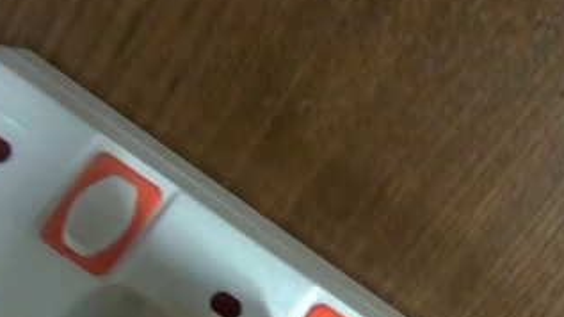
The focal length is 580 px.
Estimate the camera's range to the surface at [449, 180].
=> 135 mm
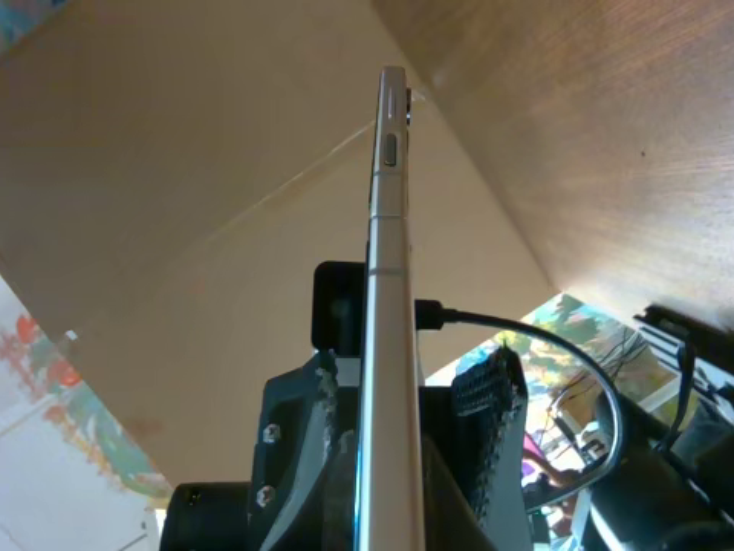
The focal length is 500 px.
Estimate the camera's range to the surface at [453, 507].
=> 64 mm
